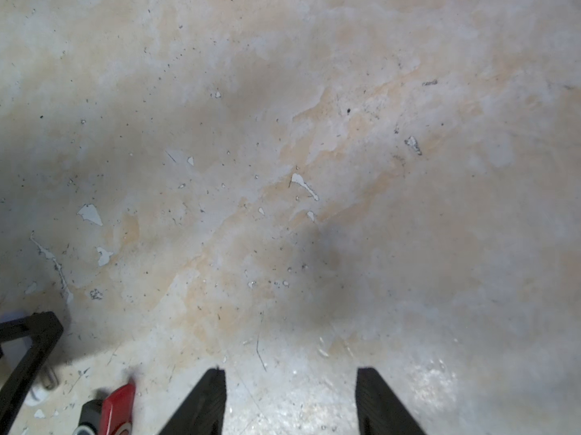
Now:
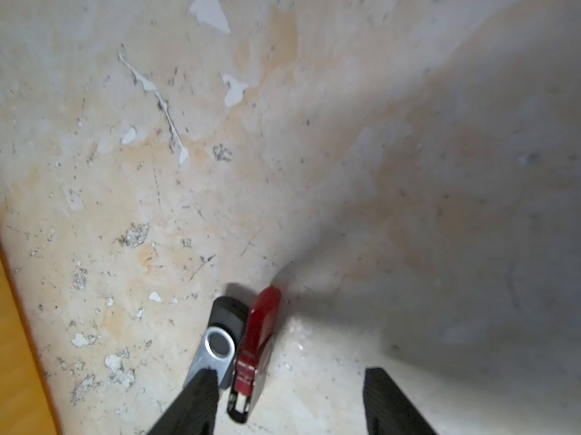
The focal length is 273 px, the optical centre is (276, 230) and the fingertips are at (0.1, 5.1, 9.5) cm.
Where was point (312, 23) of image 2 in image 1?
[146, 221]
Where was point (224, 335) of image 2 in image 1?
[88, 431]
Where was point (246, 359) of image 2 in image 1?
out of view
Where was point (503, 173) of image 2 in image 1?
[243, 292]
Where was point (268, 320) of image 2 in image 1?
[119, 410]
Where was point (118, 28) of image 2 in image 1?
[31, 221]
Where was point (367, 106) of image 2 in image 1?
[177, 262]
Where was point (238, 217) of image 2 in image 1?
[105, 337]
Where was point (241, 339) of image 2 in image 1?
[99, 430]
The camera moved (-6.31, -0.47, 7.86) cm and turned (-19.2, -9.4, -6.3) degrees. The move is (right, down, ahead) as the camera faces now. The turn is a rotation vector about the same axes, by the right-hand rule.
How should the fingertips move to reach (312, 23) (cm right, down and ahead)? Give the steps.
Match in image 1: (146, 221)
Lens distortion: small
Corrected for the turn = (146, 221) rotated by (19.2, 9.4, 6.3) degrees = (197, 116)
Shift in x = 197 − 312 = -115 px
Pixels from centre = 197 − 276 = -79 px
Depth = (focal length × move right − pixels from centre × move ahead) ÷ shift = (273 × (-6.31) − (-79) × 7.86) ÷ (-115) = (-1722.63 − (-620.94)) ÷ (-115) = -1101.69 ÷ (-115) = 9.6 cm
Right of the camera ≈ 1.2 cm
Down from the camera ≈ -6.8 cm
From the fingertips = (right, down, depth) − fingertips = (1.2, -6.8, 9.6) − (0.1, 5.1, 9.5) = (1.1, -11.9, 0.1) cm
Would the fingertips close on that exact spot? no
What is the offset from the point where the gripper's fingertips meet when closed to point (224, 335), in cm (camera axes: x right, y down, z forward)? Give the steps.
Match in image 1: (88, 431)
Lens distortion: small
Corrected for the turn = (88, 431) rotated by (19.2, 9.4, 6.3) degrees = (157, 290)
Shift in x = 157 − 224 = -67 px
Pixels from centre = 157 − 276 = -119 px
Depth = (focal length × move right − pixels from centre × move ahead) ÷ shift = (273 × (-6.31) − (-119) × 7.86) ÷ (-67) = (-1722.63 − (-935.34)) ÷ (-67) = -787.29 ÷ (-67) = 11.8 cm
Right of the camera ≈ -2.2 cm
Down from the camera ≈ 4.2 cm
From the fingertips = (right, down, depth) − fingertips = (-2.2, 4.2, 11.8) − (0.1, 5.1, 9.5) = (-2.3, -0.9, 2.3) cm
Would the fingertips close on that exact spot? no
